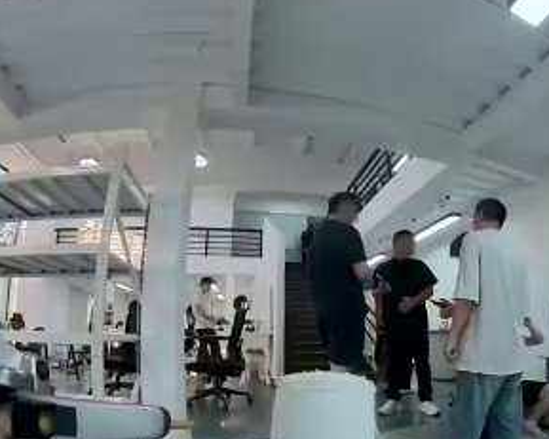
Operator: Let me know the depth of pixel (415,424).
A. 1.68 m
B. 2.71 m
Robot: A
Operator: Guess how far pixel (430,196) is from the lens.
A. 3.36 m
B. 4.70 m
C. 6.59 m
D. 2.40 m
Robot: A
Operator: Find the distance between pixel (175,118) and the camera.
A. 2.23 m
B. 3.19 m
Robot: A
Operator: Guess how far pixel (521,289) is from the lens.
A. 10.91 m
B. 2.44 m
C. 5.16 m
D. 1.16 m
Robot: D
